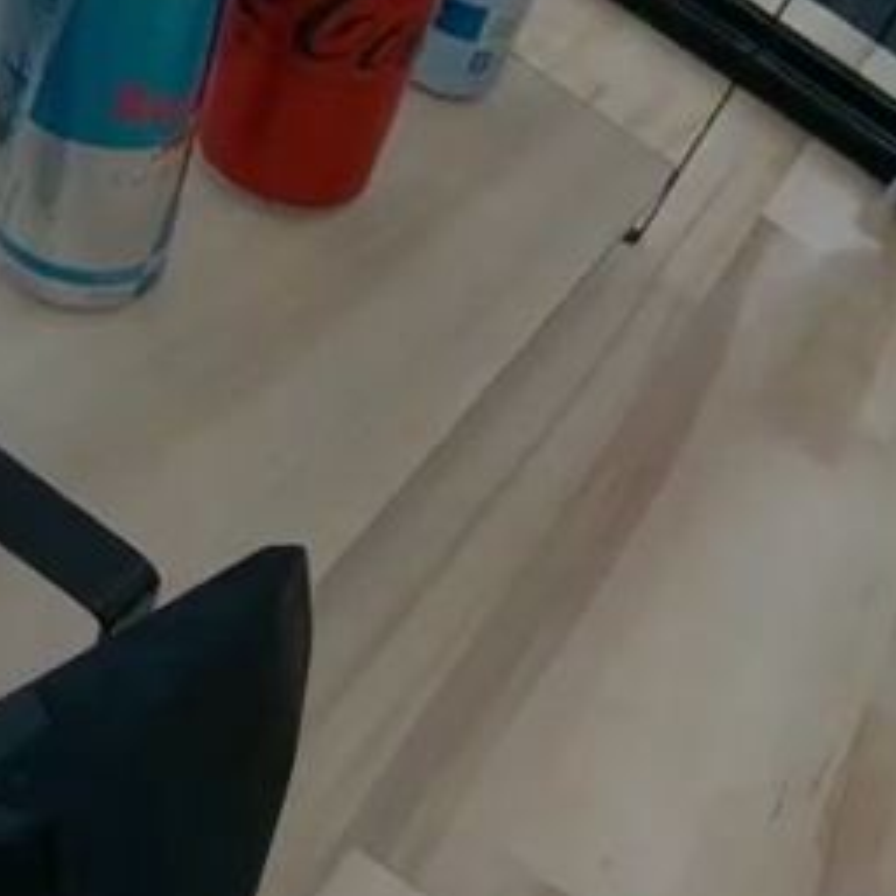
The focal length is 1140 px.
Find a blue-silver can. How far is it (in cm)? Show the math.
Position in the image: (120, 33)
Endpoints: (1, 40), (206, 60)
Apparent span = √((206 - 1)² + (60 - 40)²) = 206 px
Actual span ≈ 5.0 cm
Depth = focal length · actual span / apparent span = 1140 · 5.0 / 206 = 27.7 cm
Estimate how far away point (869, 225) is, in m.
0.676
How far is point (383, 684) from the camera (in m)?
0.360
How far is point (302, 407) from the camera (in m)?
0.357
